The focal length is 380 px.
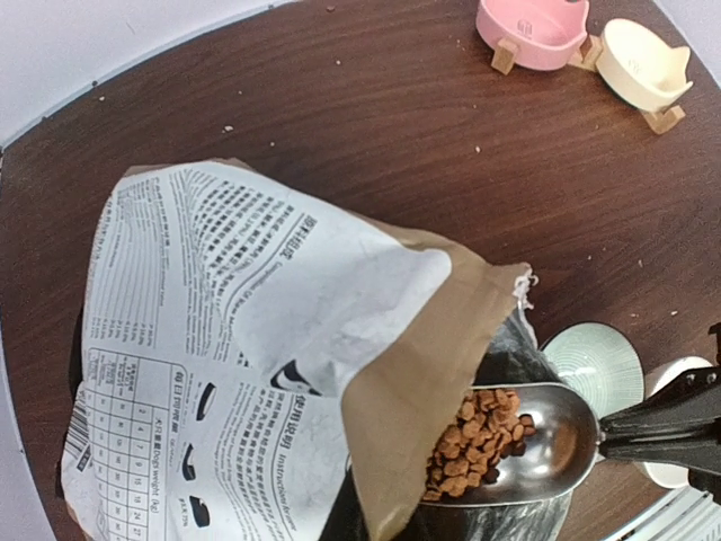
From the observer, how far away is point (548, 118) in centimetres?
35.4

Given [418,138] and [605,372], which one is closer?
[605,372]

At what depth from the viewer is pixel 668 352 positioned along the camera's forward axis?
0.305 meters

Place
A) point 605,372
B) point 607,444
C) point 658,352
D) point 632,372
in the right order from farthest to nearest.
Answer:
1. point 658,352
2. point 605,372
3. point 632,372
4. point 607,444

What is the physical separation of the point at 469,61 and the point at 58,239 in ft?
1.664

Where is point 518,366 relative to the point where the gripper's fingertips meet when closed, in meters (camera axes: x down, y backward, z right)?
(-0.013, -0.073, 0.069)

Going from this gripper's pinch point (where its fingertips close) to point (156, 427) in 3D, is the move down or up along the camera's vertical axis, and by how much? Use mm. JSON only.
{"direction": "down", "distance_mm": 34}

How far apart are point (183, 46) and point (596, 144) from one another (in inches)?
20.11

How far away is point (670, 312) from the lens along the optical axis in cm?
31.3

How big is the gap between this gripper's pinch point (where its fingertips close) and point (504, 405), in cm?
9.0

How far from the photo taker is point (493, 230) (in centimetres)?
32.8

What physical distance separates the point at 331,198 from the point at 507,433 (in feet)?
0.805

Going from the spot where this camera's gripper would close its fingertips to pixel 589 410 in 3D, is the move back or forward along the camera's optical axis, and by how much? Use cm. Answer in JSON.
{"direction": "forward", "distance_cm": 5.7}

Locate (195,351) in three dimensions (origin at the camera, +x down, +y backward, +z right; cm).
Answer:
(3.9, -19.8, -10.0)

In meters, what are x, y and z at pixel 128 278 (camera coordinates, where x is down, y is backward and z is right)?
(-0.002, -0.207, -0.153)

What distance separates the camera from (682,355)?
304 millimetres

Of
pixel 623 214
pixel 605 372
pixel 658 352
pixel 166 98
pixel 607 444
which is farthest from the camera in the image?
pixel 166 98

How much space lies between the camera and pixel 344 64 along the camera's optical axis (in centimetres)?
36.6

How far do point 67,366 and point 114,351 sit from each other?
0.620 feet

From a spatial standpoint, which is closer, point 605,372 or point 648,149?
point 605,372

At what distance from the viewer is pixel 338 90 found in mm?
358

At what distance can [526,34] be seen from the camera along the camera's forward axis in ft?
1.154

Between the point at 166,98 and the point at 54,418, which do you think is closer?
the point at 54,418

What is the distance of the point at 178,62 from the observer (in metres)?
0.373

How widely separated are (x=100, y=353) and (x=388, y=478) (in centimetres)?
21.2

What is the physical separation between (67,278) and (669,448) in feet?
1.653

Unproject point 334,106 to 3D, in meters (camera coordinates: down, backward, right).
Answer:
(-0.176, -0.354, -0.037)
